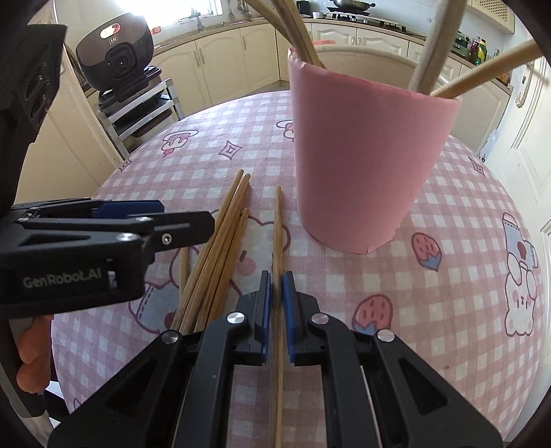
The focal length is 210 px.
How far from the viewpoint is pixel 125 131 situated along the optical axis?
58.7 centimetres

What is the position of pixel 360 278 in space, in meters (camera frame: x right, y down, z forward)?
(0.054, 0.034, 0.123)

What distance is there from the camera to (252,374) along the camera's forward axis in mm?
98

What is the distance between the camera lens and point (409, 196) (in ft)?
0.288

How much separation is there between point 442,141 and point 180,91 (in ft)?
5.246

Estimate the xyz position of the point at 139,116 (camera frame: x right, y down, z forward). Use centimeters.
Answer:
(-52.3, -41.6, 62.3)

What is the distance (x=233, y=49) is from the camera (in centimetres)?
123.7

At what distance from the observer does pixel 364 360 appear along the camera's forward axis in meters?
0.062

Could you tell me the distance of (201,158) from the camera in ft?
0.663

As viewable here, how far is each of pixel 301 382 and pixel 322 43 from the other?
0.186m

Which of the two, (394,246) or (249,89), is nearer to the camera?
(394,246)

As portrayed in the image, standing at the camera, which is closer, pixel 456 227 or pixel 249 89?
pixel 456 227

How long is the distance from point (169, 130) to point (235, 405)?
311 mm

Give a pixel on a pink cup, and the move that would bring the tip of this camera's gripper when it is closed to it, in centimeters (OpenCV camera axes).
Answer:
[364, 155], offset (3.2, -6.2, -5.9)

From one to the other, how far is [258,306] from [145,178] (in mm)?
194

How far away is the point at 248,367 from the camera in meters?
0.100

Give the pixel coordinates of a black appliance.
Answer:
[116,58]

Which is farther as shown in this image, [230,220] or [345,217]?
[230,220]

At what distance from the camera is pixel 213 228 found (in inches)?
4.69
